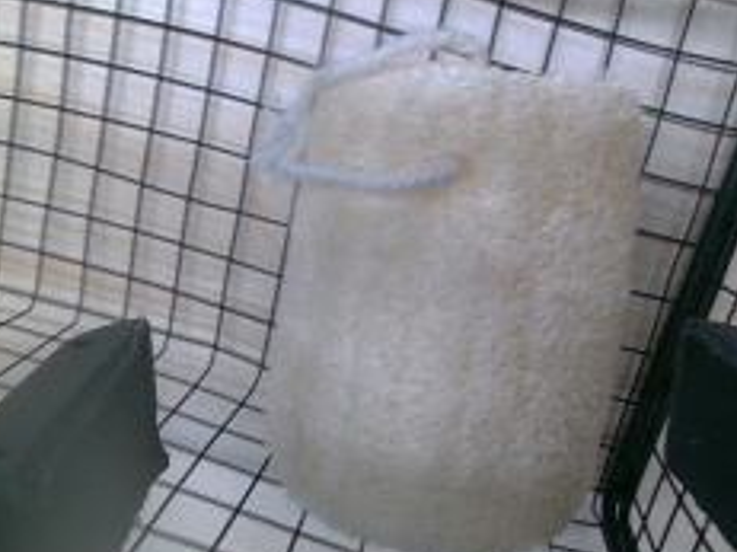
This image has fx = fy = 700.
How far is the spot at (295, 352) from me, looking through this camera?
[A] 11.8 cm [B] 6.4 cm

A

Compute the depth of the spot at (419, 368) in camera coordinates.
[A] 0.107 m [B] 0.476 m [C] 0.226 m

A

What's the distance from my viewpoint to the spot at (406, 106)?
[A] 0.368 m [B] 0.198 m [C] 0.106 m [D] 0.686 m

C

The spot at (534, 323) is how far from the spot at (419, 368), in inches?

0.8 in

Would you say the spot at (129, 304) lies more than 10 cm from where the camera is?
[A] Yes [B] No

A

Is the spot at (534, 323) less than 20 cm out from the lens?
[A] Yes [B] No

A

